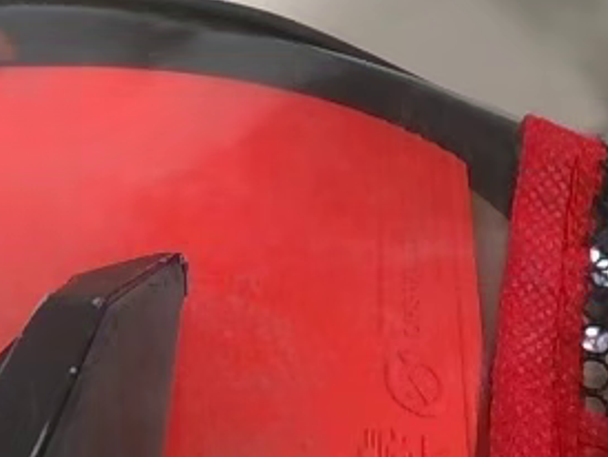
**Which is nearer to the camera, would you say: the spot at pixel (94, 413) or the spot at pixel (254, 229)?**
the spot at pixel (94, 413)

**how much further is the spot at pixel (85, 49) than the spot at pixel (209, 438) from the cam
No need to be exact.**
4 cm

**Depth of the spot at pixel (214, 242) from the viewer? No need to be exact.**
12 cm

**How far off is the spot at pixel (542, 218) from whoever took this picture? No need to be exact.**
12 cm

**What depth does the camera see the spot at pixel (258, 384) at? No need to be exact.**
11 cm

**What's the straight distance from the spot at pixel (258, 384) over to the spot at pixel (214, 242)? No need to be exact.**
2 cm

